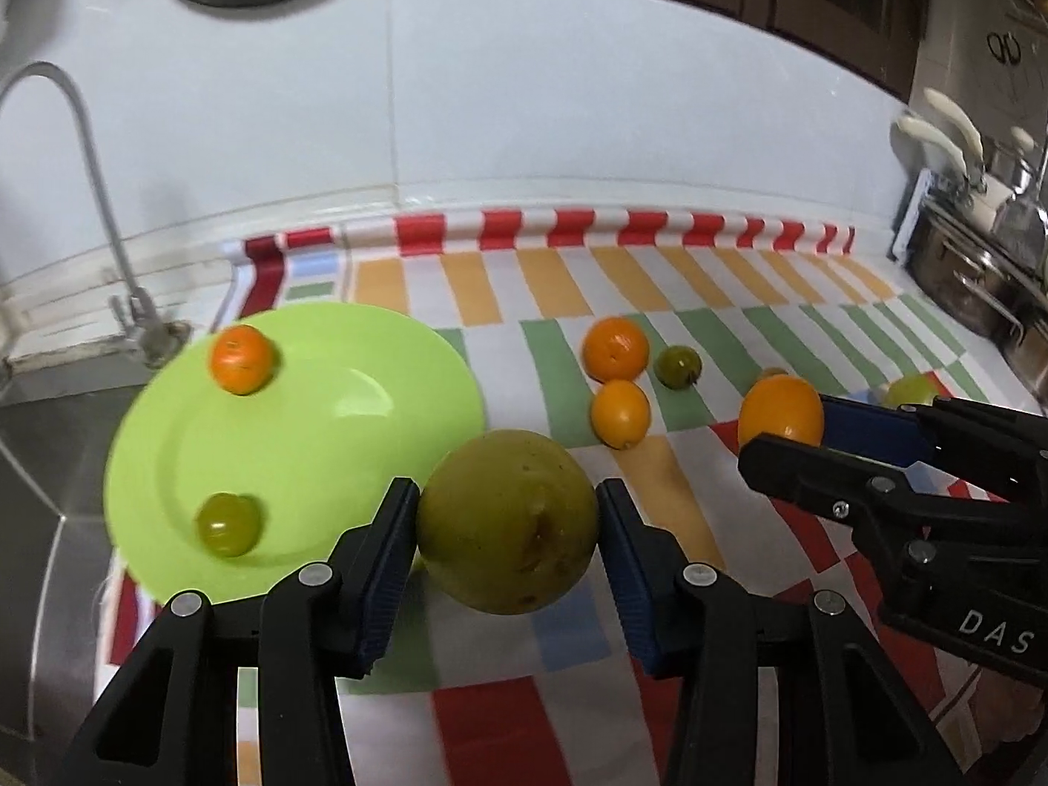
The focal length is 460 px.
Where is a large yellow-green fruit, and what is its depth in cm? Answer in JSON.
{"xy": [507, 520], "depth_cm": 9.5}
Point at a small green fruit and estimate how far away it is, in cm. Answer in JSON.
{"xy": [226, 524], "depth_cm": 16.4}
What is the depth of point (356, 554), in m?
0.089
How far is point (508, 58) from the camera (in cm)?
30.6
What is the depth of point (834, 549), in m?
0.188
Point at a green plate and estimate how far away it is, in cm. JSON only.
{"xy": [334, 431], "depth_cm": 23.5}
